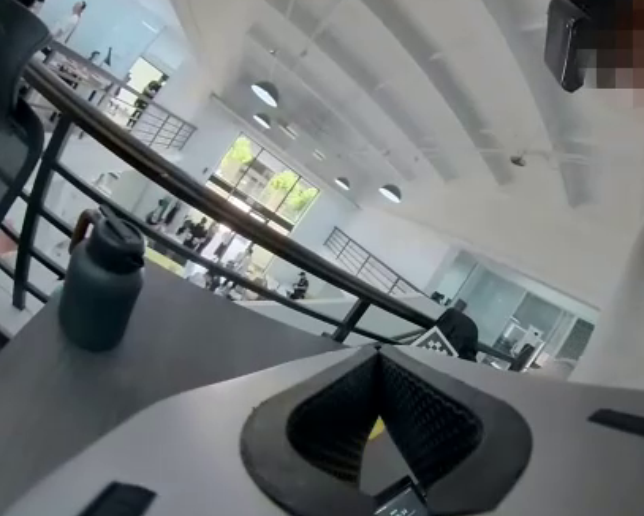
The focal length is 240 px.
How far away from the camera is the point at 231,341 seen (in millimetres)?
616

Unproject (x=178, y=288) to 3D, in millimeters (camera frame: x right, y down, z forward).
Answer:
(-406, 91, 661)

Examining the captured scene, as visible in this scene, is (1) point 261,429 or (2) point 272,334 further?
(2) point 272,334

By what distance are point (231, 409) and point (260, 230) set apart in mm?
793

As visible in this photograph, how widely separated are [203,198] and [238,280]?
0.303 meters

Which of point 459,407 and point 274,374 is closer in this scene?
point 459,407

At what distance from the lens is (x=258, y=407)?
7.0 centimetres

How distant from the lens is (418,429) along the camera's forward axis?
78 millimetres

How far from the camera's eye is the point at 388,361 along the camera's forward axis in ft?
0.314

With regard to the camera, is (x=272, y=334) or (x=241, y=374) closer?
(x=241, y=374)

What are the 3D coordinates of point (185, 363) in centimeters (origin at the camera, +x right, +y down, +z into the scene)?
(-28.3, 21.5, 46.9)

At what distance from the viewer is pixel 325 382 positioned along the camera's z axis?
0.270 feet

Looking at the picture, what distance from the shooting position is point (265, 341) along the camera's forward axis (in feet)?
2.294

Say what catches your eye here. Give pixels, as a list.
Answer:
- dark bottle (98,282)

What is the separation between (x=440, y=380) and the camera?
7.4 cm

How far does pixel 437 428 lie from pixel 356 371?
0.037m

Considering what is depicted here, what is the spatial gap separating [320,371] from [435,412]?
0.145ft

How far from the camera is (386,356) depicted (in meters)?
0.096
